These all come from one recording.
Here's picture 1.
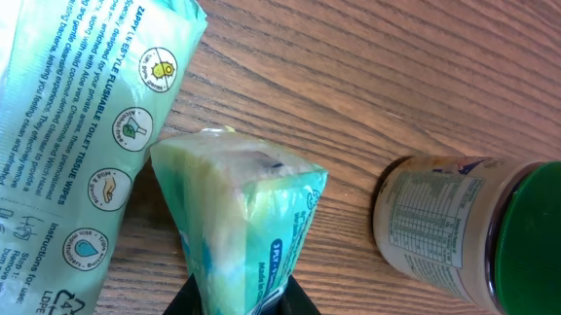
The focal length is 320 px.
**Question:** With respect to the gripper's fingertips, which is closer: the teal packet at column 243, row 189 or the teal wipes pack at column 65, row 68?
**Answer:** the teal packet

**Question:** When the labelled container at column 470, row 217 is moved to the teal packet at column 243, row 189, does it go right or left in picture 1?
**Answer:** left

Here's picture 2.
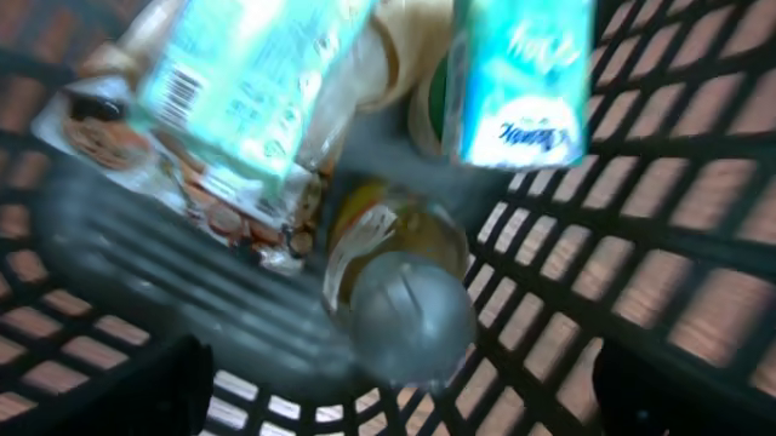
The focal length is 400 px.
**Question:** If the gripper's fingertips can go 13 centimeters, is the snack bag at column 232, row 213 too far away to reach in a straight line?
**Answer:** yes

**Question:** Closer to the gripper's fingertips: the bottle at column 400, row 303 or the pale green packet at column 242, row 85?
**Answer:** the bottle

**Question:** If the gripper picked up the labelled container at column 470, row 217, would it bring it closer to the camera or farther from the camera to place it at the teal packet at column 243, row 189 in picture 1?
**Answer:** closer

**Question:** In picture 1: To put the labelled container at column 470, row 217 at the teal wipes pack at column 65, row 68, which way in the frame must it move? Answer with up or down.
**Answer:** up

